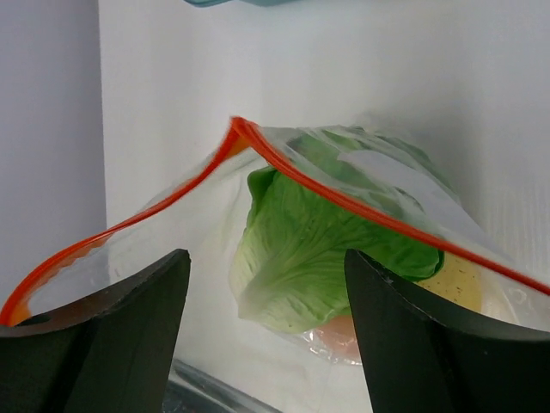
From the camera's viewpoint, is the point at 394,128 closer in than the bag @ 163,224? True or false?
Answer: True
